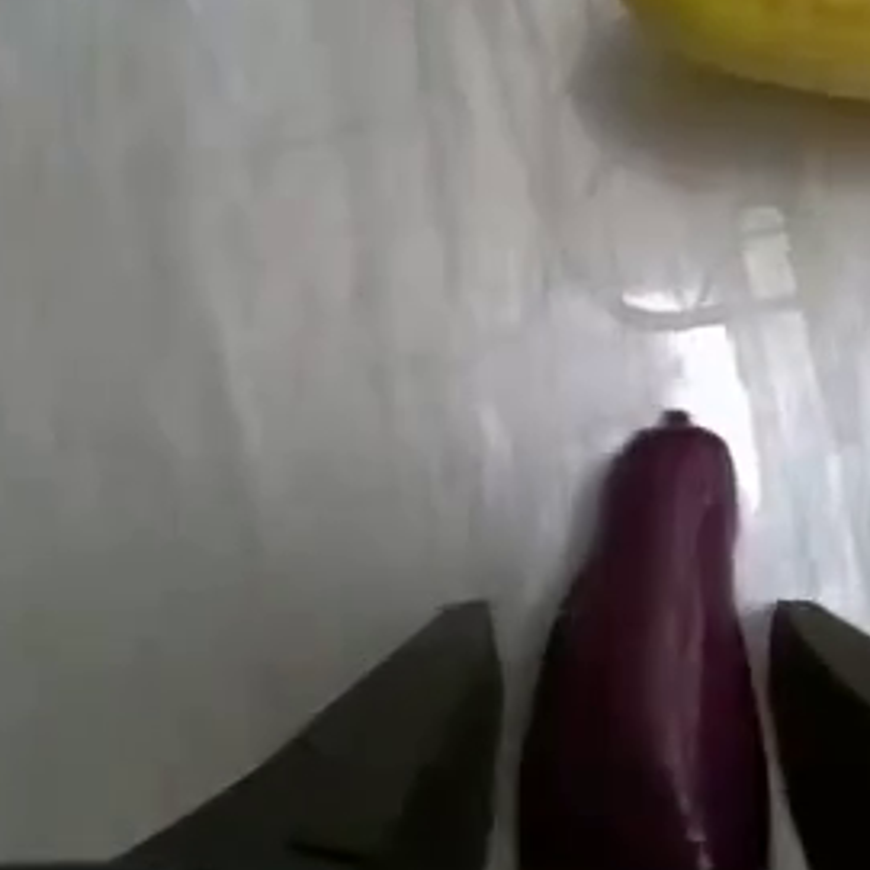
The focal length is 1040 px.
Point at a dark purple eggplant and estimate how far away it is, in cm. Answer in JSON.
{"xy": [643, 784], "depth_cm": 9.3}
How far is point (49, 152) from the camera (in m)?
0.11
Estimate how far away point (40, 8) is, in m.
0.11
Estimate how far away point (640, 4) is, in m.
0.09
